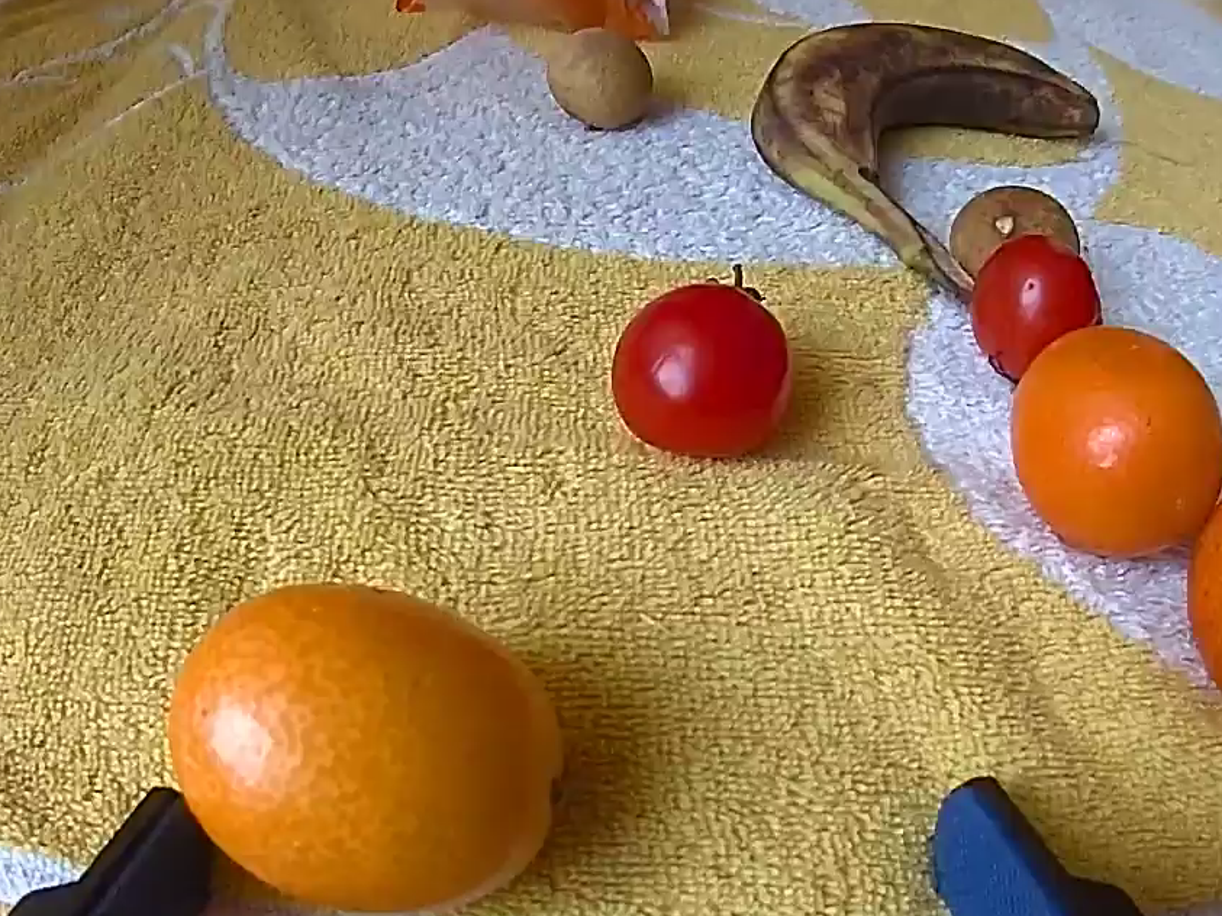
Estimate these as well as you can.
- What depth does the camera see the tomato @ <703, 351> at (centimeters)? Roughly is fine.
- 13 cm.
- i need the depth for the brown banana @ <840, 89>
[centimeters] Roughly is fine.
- 19 cm.
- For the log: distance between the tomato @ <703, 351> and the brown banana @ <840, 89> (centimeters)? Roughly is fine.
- 10 cm.
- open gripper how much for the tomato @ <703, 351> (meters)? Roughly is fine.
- 0.03 m.
